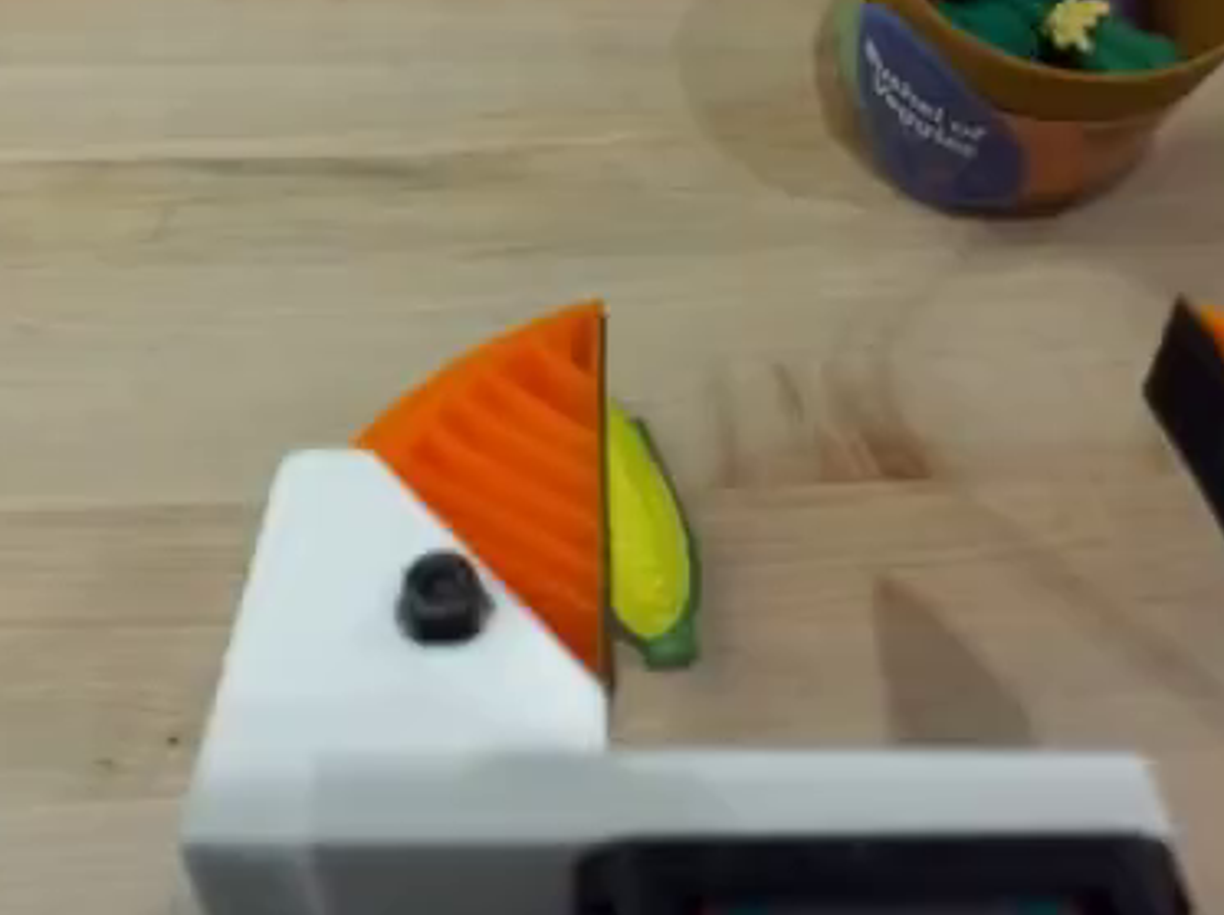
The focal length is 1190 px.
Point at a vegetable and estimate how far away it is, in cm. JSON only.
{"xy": [651, 539], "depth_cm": 37.1}
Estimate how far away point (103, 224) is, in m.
0.46
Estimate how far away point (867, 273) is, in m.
0.46
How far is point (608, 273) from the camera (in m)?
0.46
